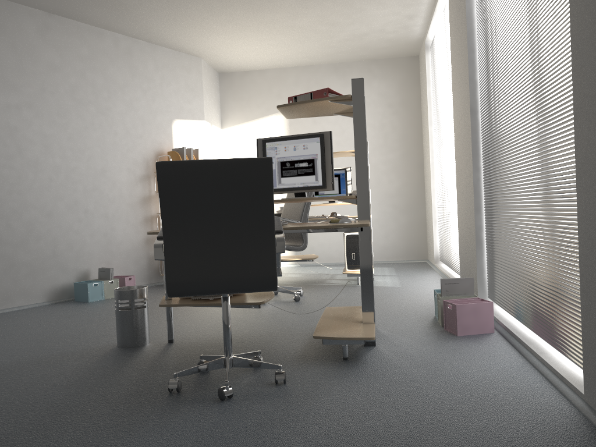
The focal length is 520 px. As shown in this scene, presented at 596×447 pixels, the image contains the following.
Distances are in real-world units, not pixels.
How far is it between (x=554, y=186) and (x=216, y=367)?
5.94 ft

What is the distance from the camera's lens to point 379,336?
3259 millimetres

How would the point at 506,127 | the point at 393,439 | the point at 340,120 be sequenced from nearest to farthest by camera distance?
the point at 393,439
the point at 506,127
the point at 340,120

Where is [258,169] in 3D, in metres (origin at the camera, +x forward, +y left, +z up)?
(2.18, 0.17, 0.23)

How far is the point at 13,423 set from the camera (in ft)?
6.92

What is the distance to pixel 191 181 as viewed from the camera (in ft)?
7.11

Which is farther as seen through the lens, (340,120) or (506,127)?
(340,120)

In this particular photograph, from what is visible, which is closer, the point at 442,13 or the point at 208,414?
the point at 208,414

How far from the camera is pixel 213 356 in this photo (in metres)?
2.61

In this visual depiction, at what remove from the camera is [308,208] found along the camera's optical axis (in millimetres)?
4755

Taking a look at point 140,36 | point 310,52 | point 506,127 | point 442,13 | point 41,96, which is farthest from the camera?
point 310,52

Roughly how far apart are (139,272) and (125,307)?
9.86 feet

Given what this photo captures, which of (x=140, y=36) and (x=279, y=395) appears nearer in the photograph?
(x=279, y=395)

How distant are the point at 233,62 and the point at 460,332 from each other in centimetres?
549

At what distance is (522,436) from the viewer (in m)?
1.77

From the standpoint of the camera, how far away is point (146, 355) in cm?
307

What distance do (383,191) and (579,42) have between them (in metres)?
5.72

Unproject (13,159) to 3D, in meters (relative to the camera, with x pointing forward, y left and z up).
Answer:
(4.99, 2.75, 0.62)

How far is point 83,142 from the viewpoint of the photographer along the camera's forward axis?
221 inches

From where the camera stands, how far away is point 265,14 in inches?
223

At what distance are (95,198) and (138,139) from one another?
933mm

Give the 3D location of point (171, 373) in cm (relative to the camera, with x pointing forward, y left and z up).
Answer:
(269, 66, -78)

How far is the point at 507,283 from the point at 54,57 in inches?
192
